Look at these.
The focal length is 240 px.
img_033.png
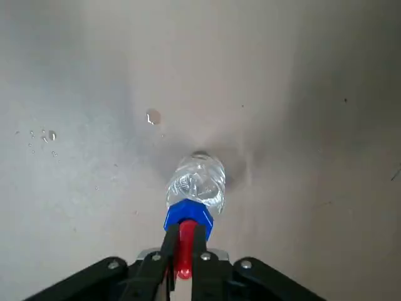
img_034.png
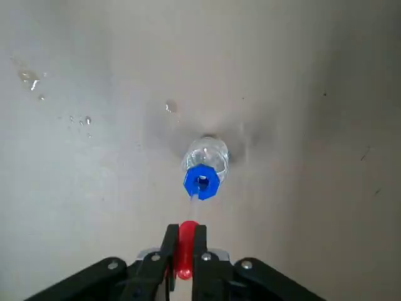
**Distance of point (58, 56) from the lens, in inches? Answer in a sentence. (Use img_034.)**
Judging by eye, point (58, 56) is 13.1 inches from the camera.

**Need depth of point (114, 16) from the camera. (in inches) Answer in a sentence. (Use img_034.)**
Point (114, 16) lies at roughly 12.3 inches from the camera.

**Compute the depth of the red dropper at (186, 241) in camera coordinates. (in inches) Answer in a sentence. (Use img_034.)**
The red dropper at (186, 241) lies at roughly 5.7 inches from the camera.

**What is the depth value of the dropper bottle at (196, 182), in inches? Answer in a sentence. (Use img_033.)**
The depth of the dropper bottle at (196, 182) is 8.3 inches.

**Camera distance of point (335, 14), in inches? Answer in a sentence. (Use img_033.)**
The distance between the lens and point (335, 14) is 8.9 inches.

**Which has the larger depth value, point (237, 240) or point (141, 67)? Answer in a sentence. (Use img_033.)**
Of point (237, 240) and point (141, 67), the one farther from the camera is point (237, 240).

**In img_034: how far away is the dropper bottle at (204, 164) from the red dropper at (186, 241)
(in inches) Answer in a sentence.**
distance from the red dropper at (186, 241) to the dropper bottle at (204, 164) is roughly 4.4 inches

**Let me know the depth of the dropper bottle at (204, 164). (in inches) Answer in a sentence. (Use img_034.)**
The image puts the dropper bottle at (204, 164) at a depth of 9.8 inches.

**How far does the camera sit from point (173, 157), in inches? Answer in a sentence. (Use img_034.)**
From the lens, point (173, 157) is about 13.8 inches away.

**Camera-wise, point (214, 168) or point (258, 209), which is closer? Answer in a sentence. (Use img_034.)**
Comparing how far point (214, 168) and point (258, 209) are from the camera, the nearer is point (214, 168).

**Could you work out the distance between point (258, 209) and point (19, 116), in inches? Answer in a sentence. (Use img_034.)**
The vector from point (258, 209) to point (19, 116) has a length of 15.1 inches.

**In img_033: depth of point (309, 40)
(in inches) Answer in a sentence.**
The distance from the camera to point (309, 40) is 9.2 inches.

